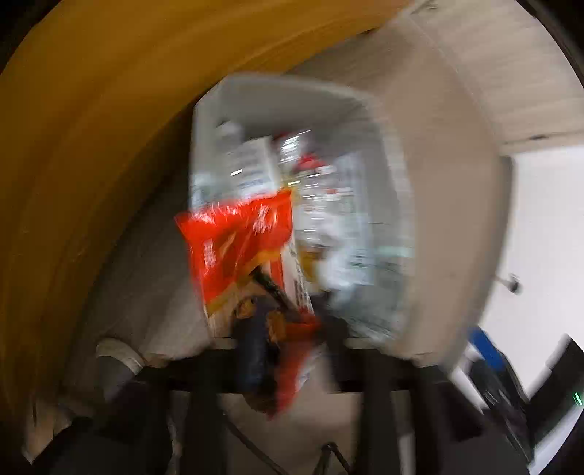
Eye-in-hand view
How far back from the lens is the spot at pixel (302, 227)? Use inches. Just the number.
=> 10.8
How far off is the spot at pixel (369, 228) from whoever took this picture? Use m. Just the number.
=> 0.270
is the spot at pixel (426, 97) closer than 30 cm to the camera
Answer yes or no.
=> no
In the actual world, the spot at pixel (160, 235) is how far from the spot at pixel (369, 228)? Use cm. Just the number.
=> 30.5
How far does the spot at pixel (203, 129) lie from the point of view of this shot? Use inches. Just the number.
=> 6.1
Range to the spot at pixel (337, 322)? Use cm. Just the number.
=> 9.6
